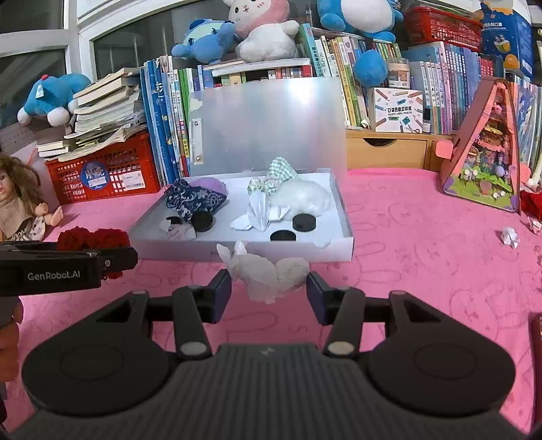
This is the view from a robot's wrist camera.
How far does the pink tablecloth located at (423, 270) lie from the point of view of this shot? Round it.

~10in

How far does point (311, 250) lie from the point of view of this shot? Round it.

~11in

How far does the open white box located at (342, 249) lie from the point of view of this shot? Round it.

~11in

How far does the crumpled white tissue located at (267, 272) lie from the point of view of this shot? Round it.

~5in

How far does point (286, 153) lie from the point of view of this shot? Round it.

~19in

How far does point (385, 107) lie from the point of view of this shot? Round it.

~18in

